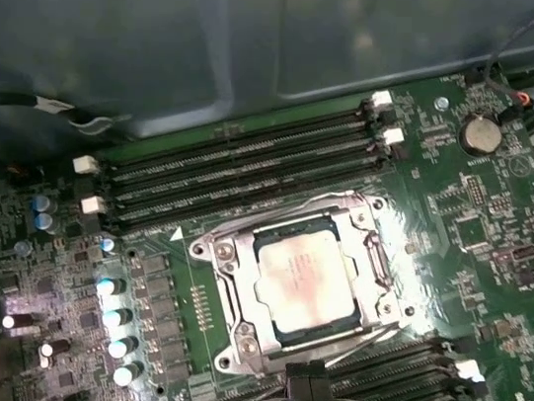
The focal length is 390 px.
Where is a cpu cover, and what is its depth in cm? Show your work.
Position in the image: (244, 306)
Opposite edges: (222, 305), (388, 258)
Size in the image = sqrt((388 - 222)**2 + (305 - 258)**2) = 173 px
Actual size ~ 8.4 cm
Depth = focal length * actual size / size in the image = 390 * 8.4 / 173 = 18.9 cm
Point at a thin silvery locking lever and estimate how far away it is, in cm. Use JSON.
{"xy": [267, 214], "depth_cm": 19.7}
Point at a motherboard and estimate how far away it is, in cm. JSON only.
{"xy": [483, 233], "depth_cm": 20.6}
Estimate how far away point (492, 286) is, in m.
0.20
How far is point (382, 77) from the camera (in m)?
0.21
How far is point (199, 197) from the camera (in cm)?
19.9
